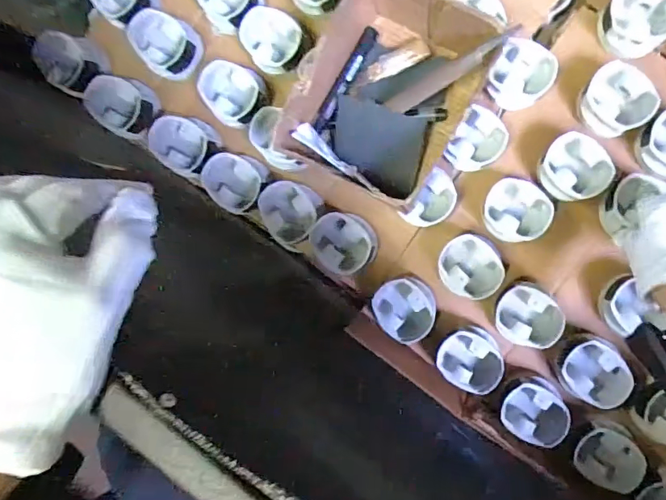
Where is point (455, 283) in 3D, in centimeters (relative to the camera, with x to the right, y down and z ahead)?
(14.6, 3.9, 55.9)

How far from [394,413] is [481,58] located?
39.1 centimetres

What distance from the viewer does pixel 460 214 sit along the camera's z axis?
0.604 metres

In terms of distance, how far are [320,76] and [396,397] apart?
36.6 centimetres

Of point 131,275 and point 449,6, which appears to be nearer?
point 131,275

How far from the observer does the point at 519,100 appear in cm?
55.1

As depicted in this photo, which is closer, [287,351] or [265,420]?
[265,420]

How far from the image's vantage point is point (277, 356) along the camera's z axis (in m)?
0.509

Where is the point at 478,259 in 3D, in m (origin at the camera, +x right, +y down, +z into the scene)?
(0.176, 0.012, 0.568)

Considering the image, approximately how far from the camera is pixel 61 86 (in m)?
0.672

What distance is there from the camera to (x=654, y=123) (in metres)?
0.533

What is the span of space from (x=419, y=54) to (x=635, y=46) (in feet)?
0.814

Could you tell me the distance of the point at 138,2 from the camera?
0.641m

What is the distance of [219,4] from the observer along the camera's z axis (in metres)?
0.635

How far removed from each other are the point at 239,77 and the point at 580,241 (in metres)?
0.469

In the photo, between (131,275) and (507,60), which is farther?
(507,60)

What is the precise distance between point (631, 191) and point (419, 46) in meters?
0.294

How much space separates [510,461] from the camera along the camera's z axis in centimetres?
54.8

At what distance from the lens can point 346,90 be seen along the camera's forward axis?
21.66 inches

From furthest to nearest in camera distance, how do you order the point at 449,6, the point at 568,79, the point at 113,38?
the point at 113,38
the point at 568,79
the point at 449,6

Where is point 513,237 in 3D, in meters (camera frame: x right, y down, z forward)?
(0.214, -0.015, 0.552)

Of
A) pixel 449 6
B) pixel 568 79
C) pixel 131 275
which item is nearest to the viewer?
pixel 131 275

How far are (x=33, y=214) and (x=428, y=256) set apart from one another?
46.6 cm
